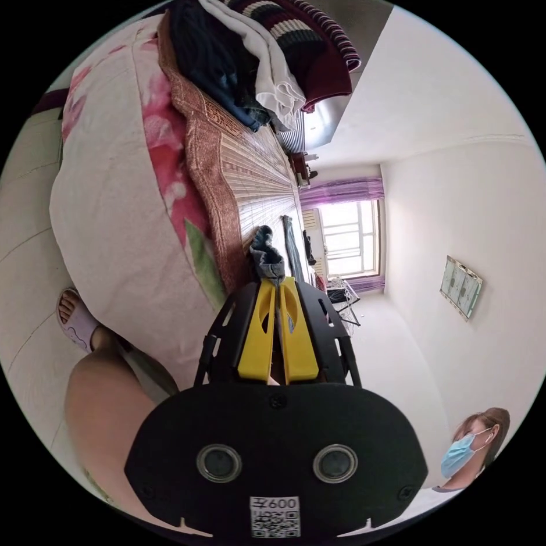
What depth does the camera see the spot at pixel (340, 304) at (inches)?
164.5 in
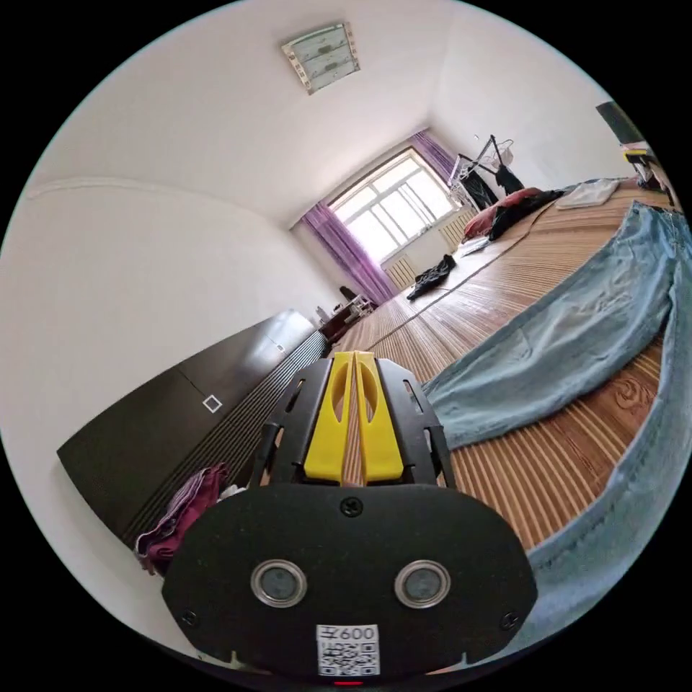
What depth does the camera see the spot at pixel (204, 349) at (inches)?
51.2 in
